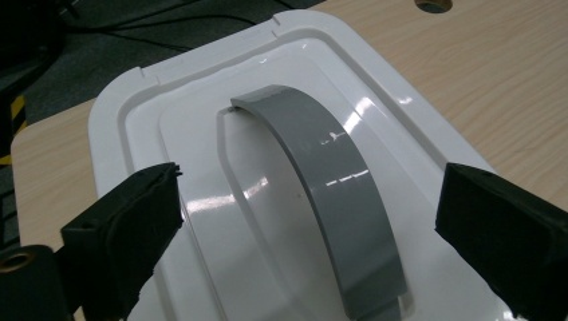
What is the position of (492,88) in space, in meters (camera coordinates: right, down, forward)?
(0.233, -0.080, 0.322)

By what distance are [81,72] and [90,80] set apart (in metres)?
0.077

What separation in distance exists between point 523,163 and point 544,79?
0.123 meters

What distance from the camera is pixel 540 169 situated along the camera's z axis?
0.899ft

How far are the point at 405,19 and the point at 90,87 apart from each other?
4.147 ft

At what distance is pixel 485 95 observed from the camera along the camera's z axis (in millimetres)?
318

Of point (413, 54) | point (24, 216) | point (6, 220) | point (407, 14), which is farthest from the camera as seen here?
point (6, 220)

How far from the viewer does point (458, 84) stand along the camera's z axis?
32.7 cm

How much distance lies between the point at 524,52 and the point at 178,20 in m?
1.400

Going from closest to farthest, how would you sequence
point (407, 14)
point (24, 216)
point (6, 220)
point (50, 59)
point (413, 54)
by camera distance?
point (24, 216) → point (413, 54) → point (407, 14) → point (6, 220) → point (50, 59)

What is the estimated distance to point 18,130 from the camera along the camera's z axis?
113.1 cm

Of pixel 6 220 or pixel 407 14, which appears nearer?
pixel 407 14

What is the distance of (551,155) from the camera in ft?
0.918

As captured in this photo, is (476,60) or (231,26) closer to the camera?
(476,60)

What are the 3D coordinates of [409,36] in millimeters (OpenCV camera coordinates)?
(158, -157, 366)

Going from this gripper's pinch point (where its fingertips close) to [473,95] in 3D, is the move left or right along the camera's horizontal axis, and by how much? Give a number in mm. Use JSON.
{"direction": "right", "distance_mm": 200}

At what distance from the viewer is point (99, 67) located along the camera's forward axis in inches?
49.03

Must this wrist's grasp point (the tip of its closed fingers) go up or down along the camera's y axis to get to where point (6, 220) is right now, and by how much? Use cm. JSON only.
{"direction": "down", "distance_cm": 18.9}

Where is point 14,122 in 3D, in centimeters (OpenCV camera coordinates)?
(-107.8, -15.3, 115.2)

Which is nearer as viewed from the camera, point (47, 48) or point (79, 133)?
point (79, 133)

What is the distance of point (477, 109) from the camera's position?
31.1 centimetres

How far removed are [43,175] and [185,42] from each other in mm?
1159

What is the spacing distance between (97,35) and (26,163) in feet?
4.390

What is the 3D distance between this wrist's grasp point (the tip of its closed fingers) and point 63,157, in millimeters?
314

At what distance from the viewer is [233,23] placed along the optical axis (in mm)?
1357

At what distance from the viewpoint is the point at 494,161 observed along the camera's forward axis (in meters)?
0.281

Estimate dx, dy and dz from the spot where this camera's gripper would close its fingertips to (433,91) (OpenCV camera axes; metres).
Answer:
(0.158, -0.085, 0.211)
